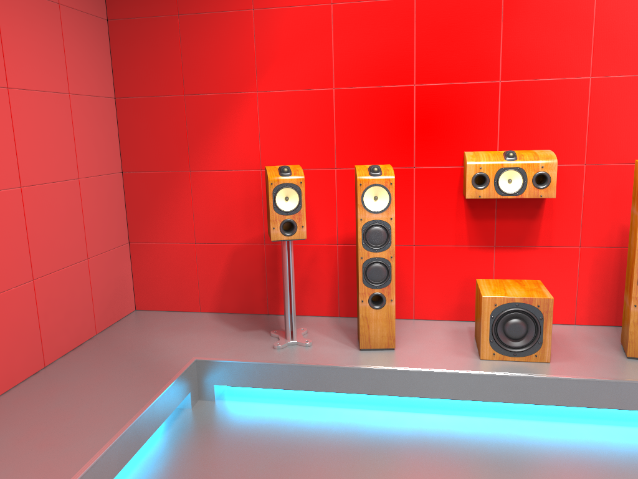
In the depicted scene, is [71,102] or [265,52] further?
[265,52]

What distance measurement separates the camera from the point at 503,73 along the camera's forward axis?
10.7 ft

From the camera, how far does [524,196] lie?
10.4ft

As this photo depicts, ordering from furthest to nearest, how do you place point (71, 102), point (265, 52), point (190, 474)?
point (265, 52) → point (71, 102) → point (190, 474)

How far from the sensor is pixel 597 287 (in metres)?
3.40

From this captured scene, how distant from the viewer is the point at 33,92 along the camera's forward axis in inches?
117

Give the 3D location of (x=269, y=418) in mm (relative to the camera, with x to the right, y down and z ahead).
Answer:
(-264, 953, 2940)

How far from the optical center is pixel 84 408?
8.51 feet

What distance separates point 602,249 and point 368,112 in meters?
1.65

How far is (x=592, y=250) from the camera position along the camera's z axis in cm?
336

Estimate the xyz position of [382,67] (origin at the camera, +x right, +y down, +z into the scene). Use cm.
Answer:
(39, -105, 338)

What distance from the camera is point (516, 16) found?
3.19 m

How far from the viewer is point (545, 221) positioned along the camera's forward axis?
3.38 metres

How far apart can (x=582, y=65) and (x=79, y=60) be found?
9.76ft

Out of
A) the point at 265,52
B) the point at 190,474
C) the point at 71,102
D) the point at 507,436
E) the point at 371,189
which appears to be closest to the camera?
the point at 190,474

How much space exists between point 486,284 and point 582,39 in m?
1.50

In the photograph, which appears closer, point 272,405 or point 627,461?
point 627,461

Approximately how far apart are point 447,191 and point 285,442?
1.78m

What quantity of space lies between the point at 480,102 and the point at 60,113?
8.07ft

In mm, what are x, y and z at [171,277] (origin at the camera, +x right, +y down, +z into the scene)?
(-1052, 272, 3927)

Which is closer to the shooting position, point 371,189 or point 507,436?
point 507,436

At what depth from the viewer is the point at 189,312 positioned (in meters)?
3.95

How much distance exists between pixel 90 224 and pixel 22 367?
96 centimetres
